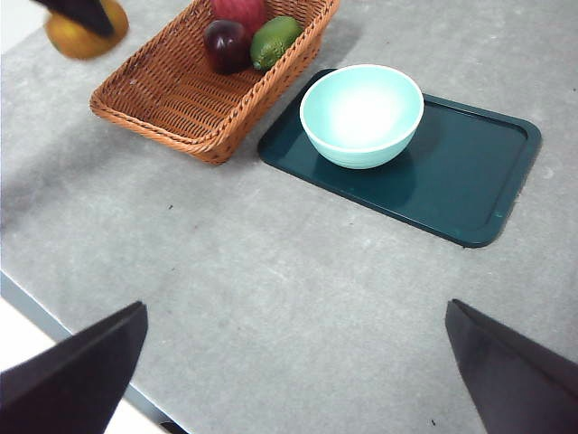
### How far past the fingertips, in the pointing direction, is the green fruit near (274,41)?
42.1 centimeters

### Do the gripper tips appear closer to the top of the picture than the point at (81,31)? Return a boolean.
false

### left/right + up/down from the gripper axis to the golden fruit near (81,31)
left 16.1 centimeters and up 9.0 centimeters

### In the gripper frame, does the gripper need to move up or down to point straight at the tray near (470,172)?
down

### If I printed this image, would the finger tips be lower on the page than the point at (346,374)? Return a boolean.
false

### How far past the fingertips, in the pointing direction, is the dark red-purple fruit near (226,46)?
42.7 centimeters

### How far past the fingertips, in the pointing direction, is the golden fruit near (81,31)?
23.1 centimeters

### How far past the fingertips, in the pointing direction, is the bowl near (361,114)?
35.6 centimeters

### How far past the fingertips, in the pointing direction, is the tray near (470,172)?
28.7 centimeters

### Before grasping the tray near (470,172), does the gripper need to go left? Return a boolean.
false

